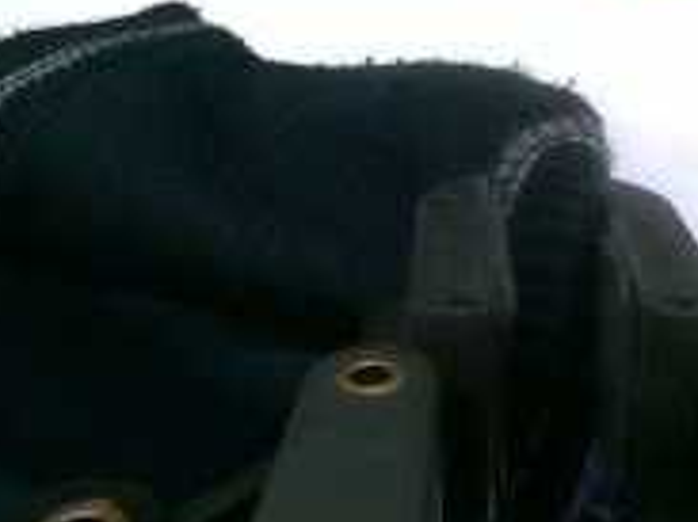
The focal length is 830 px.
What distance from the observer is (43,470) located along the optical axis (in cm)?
18.7

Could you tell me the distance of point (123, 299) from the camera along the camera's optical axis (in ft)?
0.681

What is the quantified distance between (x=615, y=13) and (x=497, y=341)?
10.24 inches

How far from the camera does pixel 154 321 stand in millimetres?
202

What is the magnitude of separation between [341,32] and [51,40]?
125 mm

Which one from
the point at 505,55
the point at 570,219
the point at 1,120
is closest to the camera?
the point at 570,219

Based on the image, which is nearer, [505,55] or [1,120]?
[1,120]

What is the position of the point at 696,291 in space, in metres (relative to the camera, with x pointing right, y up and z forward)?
(0.034, -0.003, 0.078)

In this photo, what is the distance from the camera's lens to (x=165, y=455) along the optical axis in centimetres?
18.3

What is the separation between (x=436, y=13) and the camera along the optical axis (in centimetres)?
31.0

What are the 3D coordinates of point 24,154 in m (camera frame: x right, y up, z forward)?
(-0.069, 0.024, 0.191)

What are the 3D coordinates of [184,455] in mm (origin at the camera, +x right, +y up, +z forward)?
(-33, -40, 182)

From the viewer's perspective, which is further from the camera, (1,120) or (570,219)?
(1,120)

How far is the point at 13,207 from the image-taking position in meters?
0.195

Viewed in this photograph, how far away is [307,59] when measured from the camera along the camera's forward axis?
29.7cm

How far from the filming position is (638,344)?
7.8 cm

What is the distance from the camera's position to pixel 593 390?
0.093 m

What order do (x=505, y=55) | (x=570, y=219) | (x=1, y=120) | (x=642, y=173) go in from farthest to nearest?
(x=505, y=55)
(x=642, y=173)
(x=1, y=120)
(x=570, y=219)

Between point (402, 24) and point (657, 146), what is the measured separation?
4.32 inches

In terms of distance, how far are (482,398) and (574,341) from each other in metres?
0.022

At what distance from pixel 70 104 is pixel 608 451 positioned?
0.150 meters

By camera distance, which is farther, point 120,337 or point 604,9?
point 604,9
